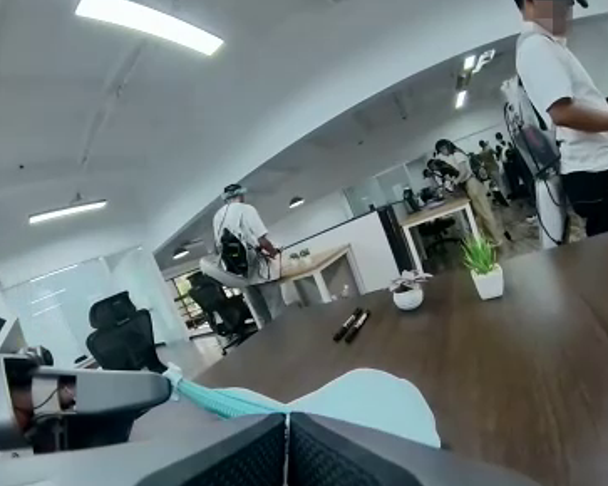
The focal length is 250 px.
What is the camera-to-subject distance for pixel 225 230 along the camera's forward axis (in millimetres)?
1927

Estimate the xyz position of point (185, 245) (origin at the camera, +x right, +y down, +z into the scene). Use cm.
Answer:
(-246.4, 0.0, 494.5)

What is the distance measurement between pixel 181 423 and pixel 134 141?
13.879 feet

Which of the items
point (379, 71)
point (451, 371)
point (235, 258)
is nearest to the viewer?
point (451, 371)

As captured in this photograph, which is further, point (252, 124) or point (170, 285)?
point (170, 285)

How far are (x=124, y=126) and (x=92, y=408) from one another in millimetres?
4045

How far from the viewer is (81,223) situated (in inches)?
147.94

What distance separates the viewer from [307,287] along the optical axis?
3.152 m

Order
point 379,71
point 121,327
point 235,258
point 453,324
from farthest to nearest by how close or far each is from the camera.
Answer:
point 379,71, point 235,258, point 121,327, point 453,324

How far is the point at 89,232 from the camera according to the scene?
386.0 cm

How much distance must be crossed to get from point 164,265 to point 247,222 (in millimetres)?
3662

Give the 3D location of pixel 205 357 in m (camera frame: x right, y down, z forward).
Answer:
(-1.410, 1.603, 3.165)

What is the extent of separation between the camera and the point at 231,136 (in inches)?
132.95

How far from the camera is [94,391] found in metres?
0.123

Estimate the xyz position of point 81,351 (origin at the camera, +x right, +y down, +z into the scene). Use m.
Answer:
(-3.842, 1.711, 3.150)

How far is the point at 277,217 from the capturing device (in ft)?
16.841

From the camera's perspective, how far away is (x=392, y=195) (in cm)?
467.2

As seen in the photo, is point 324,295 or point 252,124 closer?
point 324,295

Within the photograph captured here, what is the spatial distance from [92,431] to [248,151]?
352.3 centimetres

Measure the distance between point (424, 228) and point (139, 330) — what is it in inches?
155.13

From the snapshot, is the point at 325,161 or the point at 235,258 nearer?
the point at 235,258

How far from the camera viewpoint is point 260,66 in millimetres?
2955

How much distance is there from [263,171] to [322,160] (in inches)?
66.21
